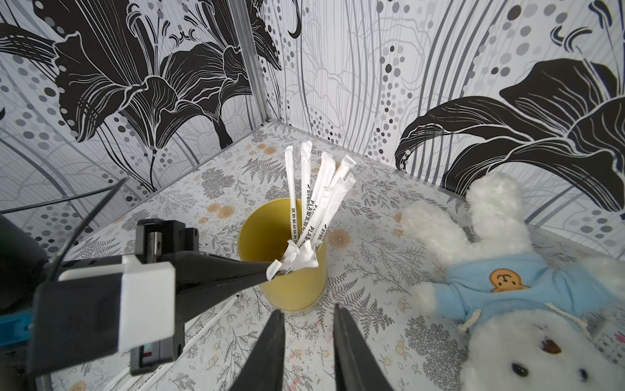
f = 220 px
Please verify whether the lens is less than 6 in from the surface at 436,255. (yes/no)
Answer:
No.
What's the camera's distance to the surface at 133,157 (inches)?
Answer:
Approximately 23.6 in.
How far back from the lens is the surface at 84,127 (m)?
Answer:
It's 0.505 m away.
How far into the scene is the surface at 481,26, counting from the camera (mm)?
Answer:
Somewhere near 347 mm.
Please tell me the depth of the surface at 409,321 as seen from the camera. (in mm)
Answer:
341 mm, roughly.
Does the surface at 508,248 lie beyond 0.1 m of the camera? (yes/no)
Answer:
Yes.
